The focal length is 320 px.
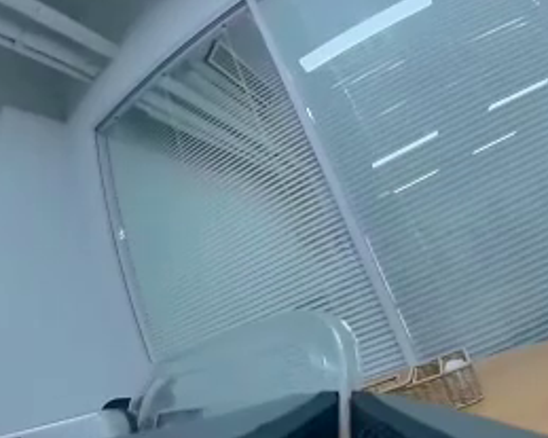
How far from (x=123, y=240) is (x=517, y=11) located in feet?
6.324

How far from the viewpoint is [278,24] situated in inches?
49.14

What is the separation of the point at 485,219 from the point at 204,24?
4.849ft

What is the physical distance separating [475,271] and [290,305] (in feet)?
2.033

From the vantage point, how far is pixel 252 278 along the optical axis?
1.182 metres

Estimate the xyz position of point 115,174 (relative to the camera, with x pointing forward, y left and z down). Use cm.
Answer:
(167.4, 84.8, -23.6)

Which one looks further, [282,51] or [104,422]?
[282,51]

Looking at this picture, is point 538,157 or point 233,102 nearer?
point 538,157

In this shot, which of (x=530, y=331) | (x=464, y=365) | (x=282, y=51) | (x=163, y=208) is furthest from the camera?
(x=163, y=208)

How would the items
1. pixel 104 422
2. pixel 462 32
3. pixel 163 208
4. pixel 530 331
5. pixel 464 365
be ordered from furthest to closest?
pixel 163 208 > pixel 462 32 > pixel 530 331 > pixel 464 365 > pixel 104 422

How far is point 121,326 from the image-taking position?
1.493 meters

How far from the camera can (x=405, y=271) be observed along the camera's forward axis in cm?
91.6

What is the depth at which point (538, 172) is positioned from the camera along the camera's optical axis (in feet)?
2.427

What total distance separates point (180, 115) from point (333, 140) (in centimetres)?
77.5

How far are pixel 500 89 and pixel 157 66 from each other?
5.035 ft

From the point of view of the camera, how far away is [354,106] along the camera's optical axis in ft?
3.435

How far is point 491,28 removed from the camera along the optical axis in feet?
2.721

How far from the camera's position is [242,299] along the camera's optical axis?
3.923 feet

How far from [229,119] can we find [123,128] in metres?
0.735

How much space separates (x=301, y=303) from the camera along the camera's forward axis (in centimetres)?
107.4

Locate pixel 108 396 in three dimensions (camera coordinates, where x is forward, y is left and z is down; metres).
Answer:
(1.275, 0.758, 0.766)

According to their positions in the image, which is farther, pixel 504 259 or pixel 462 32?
pixel 462 32

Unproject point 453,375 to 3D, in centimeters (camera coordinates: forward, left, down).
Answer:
(56.2, -37.1, 33.6)
